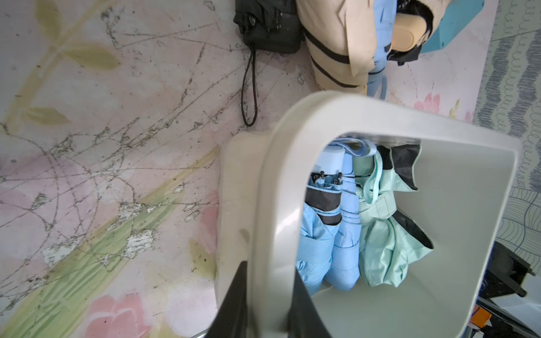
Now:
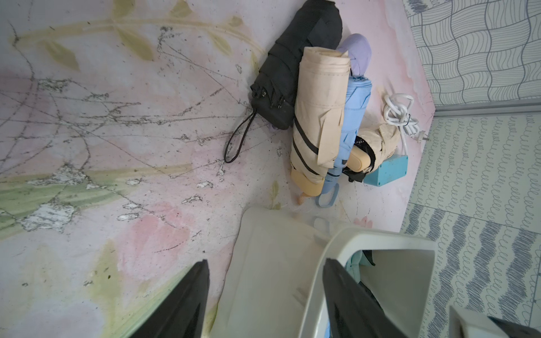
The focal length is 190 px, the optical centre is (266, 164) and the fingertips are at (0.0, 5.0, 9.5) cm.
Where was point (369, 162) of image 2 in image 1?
[425, 27]
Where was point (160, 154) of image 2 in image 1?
[185, 153]
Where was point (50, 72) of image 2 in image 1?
[51, 138]
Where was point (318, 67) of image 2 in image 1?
out of view
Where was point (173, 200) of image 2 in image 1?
[219, 185]
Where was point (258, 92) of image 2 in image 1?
[245, 23]
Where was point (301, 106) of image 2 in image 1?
[306, 8]
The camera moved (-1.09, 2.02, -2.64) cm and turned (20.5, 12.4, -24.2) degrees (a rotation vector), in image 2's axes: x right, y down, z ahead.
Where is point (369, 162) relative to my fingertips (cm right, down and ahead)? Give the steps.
Same point in image 1: (425, 27)
Lens distortion: small
Without the rotation = (425, 27) rotated by (-20.5, -12.4, 24.2) degrees = (372, 170)
Parallax in y = 170 - 162 = 8 px, too small to triangulate
Estimated depth ≈ 30.1 cm
Right of the camera = (x - centre x) × depth / focal length = (369 - 266) × 30.1 / 190 = 16.3 cm
Down from the camera = (y - centre y) × depth / focal length = (162 - 164) × 30.1 / 190 = -0.3 cm
From the fingertips = (right, down, depth) - fingertips = (16.3, -0.3, 30.1) - (0.0, 5.0, 9.5) = (16.3, -5.3, 20.6) cm
Is that point where the fingertips would close? no
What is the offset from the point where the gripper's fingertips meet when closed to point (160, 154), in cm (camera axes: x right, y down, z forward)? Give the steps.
Same point in image 1: (185, 153)
Lens distortion: small
Without the rotation = (185, 153) rotated by (-20.5, -12.4, 24.2) degrees = (129, 176)
Parallax in x = 129 - 160 = -31 px
Pixels from centre = 129 - 266 = -137 px
Depth = (focal length × move right - pixels from centre × move ahead) / parallax = (190 × (-1.09) - (-137) × (-2.64)) / (-31) = (-207.1 - 361.68) / (-31) = -568.78 / (-31) = 18.3 cm
Right of the camera = (x - centre x) × depth / focal length = (160 - 266) × 18.3 / 190 = -10.2 cm
Down from the camera = (y - centre y) × depth / focal length = (154 - 164) × 18.3 / 190 = -1.0 cm
From the fingertips = (right, down, depth) - fingertips = (-10.2, -1.0, 18.3) - (0.0, 5.0, 9.5) = (-10.2, -6.0, 8.8) cm
Is that point where the fingertips would close? no
